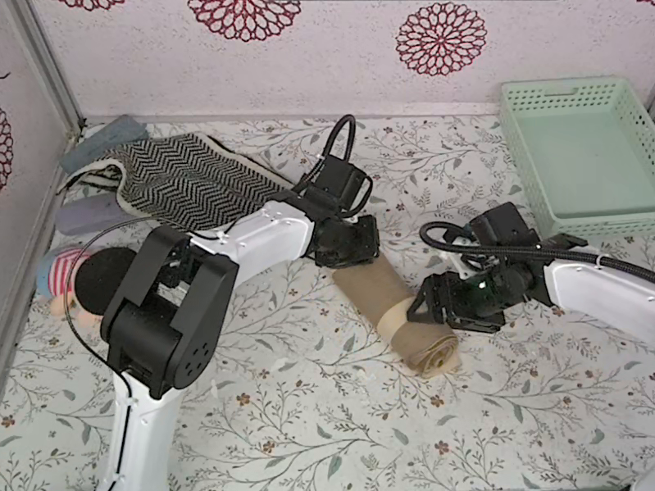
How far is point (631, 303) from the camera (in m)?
0.56
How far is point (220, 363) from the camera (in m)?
0.92
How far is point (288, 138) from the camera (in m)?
1.21
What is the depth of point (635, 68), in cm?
119.9
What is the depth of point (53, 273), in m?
0.93
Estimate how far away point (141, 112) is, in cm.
127.3
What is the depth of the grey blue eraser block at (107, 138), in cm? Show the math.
Endpoints: (71, 154), (143, 122)
Physical span: about 14.6 cm
Span in pixels = sqrt((143 - 71)^2 + (154 - 122)^2) = 79 px
Focal length: about 610 px
Depth = focal length * physical span / span in pixels = 610 * 14.6 / 79 = 112.7 cm
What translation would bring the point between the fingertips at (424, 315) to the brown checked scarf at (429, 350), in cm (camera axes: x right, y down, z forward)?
-0.1, 3.4, -6.0
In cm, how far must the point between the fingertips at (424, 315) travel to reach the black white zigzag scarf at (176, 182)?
48.0
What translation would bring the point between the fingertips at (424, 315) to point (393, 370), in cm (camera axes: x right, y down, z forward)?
-4.5, 8.1, -0.2
